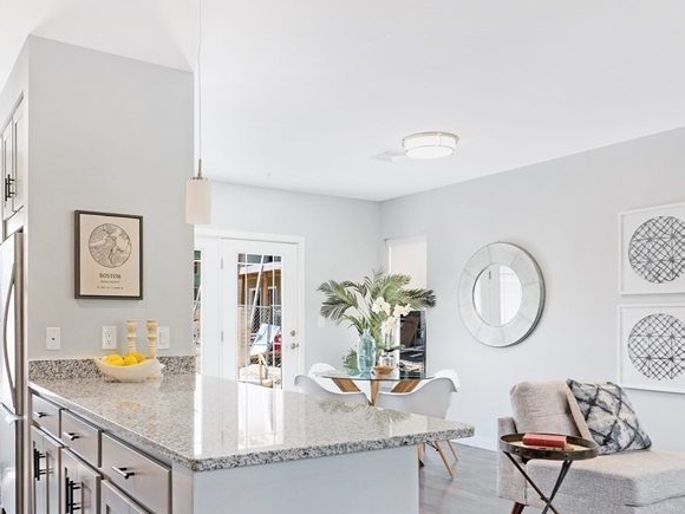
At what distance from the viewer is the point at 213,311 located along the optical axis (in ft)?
21.3

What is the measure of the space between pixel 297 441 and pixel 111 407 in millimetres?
832

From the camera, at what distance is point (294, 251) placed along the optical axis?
691 centimetres

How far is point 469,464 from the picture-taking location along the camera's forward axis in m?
5.43

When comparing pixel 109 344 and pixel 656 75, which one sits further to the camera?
pixel 656 75

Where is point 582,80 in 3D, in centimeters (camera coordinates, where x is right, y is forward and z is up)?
(130, 387, 95)

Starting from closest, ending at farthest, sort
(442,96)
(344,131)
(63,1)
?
(63,1) → (442,96) → (344,131)

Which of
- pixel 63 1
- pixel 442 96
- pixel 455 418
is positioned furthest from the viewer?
pixel 455 418

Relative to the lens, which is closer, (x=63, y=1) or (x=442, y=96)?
(x=63, y=1)

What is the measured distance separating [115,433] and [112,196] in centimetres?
170

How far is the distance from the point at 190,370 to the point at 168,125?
1.27 m

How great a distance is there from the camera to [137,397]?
2.37 m

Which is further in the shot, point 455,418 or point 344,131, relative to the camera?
point 455,418

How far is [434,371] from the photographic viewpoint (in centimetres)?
678

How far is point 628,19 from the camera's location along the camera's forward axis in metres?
3.11

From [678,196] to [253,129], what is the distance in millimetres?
2967

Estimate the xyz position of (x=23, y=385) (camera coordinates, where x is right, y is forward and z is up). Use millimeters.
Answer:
(-1554, 3120, -625)

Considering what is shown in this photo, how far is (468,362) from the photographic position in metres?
6.40

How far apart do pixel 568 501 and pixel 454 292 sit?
3.36 meters

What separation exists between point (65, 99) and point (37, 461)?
170 centimetres

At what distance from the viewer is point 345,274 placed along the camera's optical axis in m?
7.24

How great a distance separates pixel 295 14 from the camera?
2.96 m

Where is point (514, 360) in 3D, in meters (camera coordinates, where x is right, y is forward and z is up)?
(1.50, 5.98, -0.92)
